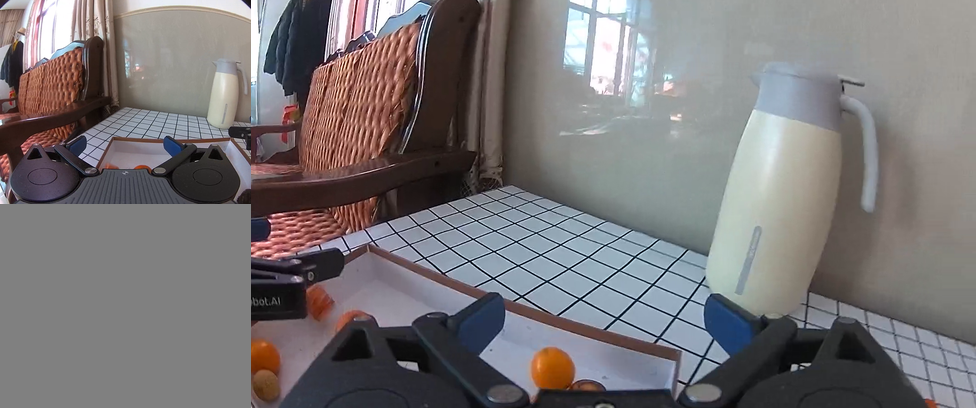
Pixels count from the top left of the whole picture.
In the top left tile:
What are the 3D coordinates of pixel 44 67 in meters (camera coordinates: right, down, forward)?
(-0.677, -0.337, 0.763)

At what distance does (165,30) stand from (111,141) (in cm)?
56.8

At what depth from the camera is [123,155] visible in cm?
27.5

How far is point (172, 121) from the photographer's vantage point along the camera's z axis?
0.458 m

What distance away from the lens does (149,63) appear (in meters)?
0.570

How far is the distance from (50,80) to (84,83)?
34.1 centimetres

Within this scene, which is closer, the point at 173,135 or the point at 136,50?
the point at 173,135

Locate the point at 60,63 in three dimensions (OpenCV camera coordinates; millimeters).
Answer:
(-408, -282, 619)

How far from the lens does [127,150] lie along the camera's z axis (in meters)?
0.280

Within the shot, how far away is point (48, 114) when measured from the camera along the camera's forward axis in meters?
0.334

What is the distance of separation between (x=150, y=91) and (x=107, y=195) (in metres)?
0.598

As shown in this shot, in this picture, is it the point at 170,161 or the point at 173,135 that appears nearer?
the point at 170,161

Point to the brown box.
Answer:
[134,140]

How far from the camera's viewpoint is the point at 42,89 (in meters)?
0.752

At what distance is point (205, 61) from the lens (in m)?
0.432

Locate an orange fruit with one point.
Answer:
[142, 166]

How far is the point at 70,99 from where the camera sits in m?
0.552

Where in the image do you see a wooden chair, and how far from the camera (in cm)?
(55,94), 63.2 cm

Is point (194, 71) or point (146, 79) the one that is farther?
point (146, 79)

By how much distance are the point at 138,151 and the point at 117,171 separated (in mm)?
230
